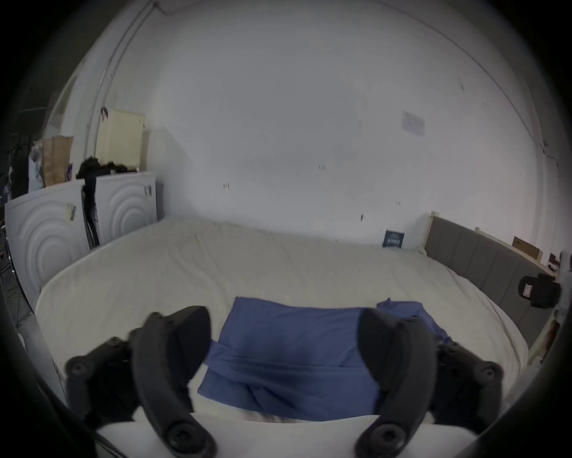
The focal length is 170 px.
The point at (327, 231) is more remote from the camera than the point at (390, 350) by 110.9 cm.
Measured from the camera, the point at (351, 174) is 104.9 cm away.
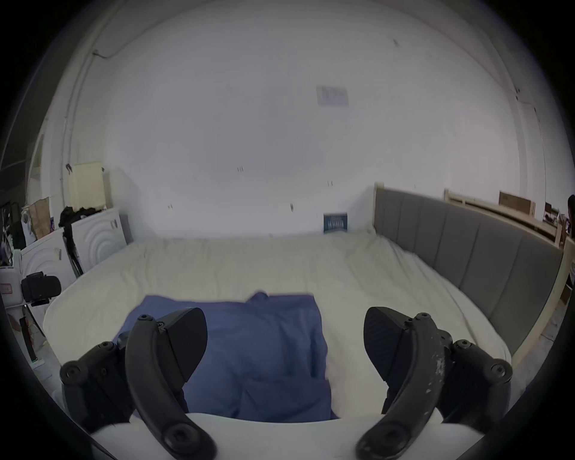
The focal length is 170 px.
The point at (350, 254) is more remote from the camera than the point at (313, 374) by 51.0 cm.
Measured from the camera, the point at (208, 177) is 110.6 cm away.
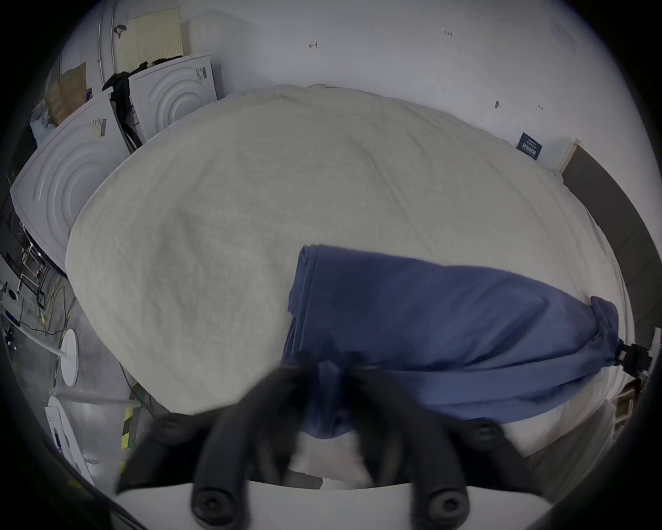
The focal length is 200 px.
The point at (462, 172) is more remote from the camera than the point at (204, 353) by 14.9 cm.
Measured from the camera, the point at (307, 295) is 14.0 cm away.
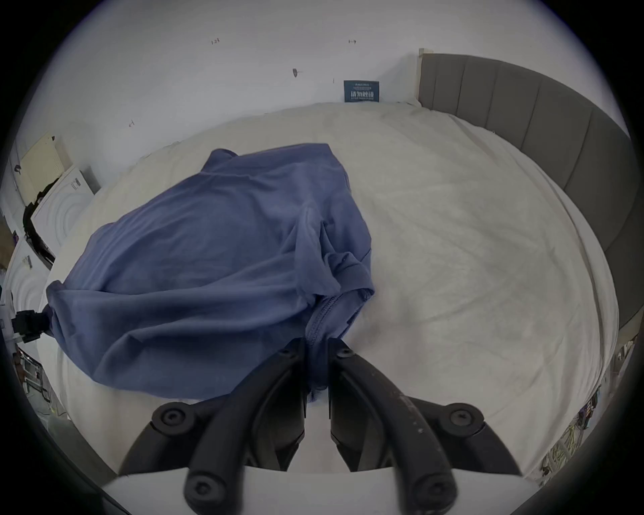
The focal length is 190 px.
The point at (383, 94) is more remote from the camera than the point at (287, 244) by 53.0 cm.
Measured from the camera, the point at (390, 136) is 31.6 cm away.
